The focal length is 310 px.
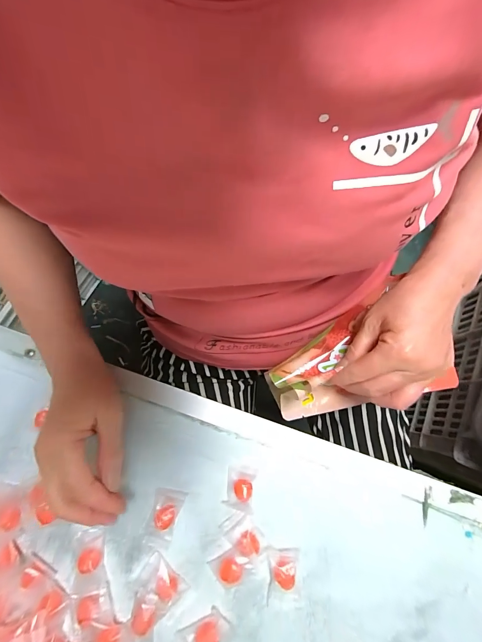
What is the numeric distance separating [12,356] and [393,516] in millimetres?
479

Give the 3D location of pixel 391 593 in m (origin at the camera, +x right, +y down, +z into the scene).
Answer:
(0.147, 0.266, 0.298)

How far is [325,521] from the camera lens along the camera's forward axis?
1.041ft

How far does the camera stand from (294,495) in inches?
12.82

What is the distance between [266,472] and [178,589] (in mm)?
136

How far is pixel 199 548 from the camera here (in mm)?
311

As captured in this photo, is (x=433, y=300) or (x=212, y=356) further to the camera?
(x=212, y=356)

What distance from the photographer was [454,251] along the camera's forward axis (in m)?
0.27

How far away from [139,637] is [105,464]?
0.17 metres

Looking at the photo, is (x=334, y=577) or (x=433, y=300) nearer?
(x=433, y=300)

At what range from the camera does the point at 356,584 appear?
300 millimetres

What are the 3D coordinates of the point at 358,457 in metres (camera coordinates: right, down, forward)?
(0.124, 0.144, 0.321)

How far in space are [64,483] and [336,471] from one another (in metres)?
0.26

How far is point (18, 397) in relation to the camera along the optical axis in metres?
0.37

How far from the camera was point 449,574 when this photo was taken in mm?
299

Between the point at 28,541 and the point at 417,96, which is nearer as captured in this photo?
the point at 417,96

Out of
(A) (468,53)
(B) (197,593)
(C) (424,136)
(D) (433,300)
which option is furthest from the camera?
(B) (197,593)

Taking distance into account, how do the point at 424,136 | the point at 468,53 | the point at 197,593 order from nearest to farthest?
the point at 468,53
the point at 424,136
the point at 197,593

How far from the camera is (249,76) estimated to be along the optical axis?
14.3 centimetres

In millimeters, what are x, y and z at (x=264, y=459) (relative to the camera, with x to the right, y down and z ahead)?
(26, 150, 332)

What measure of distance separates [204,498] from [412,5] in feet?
1.29

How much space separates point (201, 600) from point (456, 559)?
0.836ft

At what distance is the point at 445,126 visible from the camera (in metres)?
0.17
